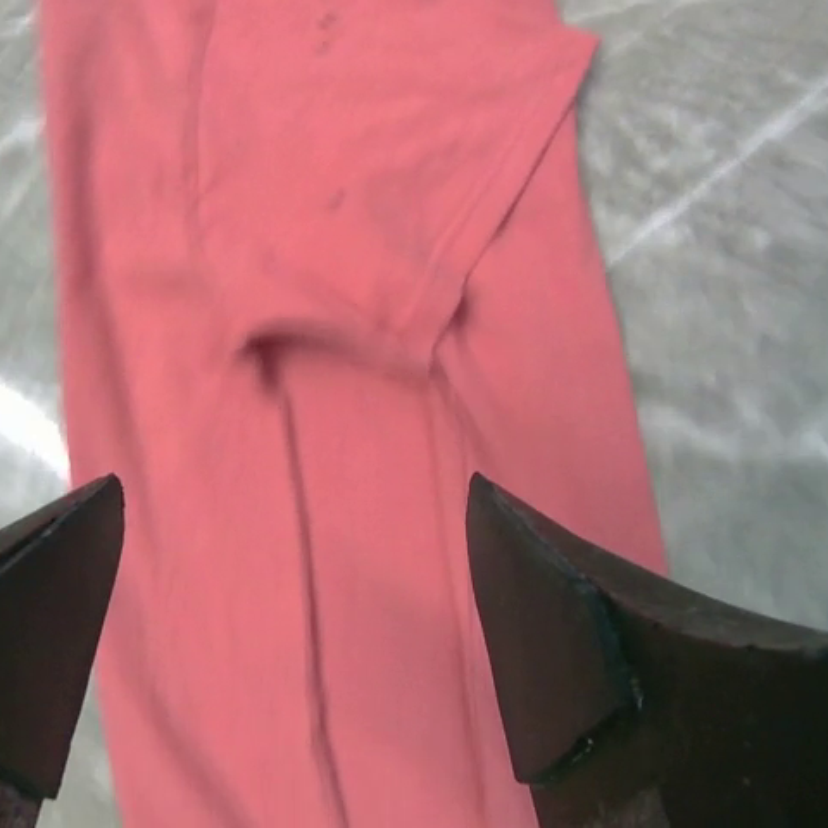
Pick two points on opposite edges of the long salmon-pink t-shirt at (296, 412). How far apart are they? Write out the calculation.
Physical size ≈ 27.1 cm
Edges: (67, 428), (628, 390)
Size in pixels = √((628 - 67)² + (428 - 390)²) = 562 px
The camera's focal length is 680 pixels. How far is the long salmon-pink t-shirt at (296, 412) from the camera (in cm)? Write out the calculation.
Depth = focal length · physical size / size in pixels = 680 · 27.1 / 562 = 32.8 cm
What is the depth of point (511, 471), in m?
0.317
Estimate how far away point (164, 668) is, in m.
0.331
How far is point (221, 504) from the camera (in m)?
0.328
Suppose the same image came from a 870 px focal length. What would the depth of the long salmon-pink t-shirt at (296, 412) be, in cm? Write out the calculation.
Depth = focal length · physical size / size in pixels = 870 · 27.1 / 562 = 42.0 cm
